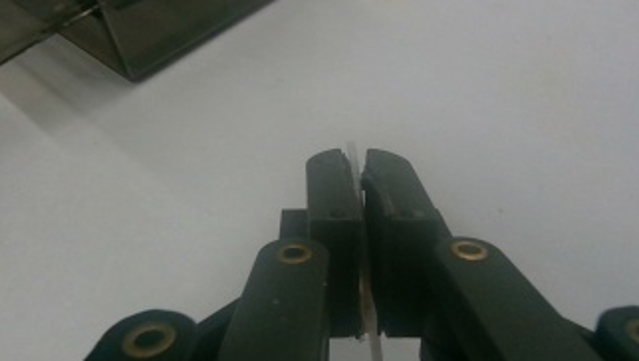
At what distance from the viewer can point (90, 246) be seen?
149 mm

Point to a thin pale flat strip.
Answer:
(376, 356)

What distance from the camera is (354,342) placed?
0.129 m

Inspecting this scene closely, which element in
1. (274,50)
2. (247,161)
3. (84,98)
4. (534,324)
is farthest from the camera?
(274,50)

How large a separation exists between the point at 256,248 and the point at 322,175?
0.064 m

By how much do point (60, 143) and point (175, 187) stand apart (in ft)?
0.187

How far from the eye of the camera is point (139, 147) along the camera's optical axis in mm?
177

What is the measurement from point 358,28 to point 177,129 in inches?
4.29

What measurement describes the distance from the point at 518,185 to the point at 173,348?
0.480 ft

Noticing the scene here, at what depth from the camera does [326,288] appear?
0.066m

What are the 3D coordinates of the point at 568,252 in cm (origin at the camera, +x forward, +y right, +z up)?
(14.7, 8.6, -2.5)

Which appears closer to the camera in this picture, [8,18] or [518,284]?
[518,284]

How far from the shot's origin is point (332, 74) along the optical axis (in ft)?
0.674

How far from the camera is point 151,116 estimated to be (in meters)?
0.189

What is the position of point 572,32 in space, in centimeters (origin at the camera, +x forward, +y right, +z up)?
(22.5, 13.3, 7.8)

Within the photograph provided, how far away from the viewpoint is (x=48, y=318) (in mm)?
133

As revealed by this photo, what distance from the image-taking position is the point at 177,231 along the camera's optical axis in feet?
0.501

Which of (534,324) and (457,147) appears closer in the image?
(534,324)
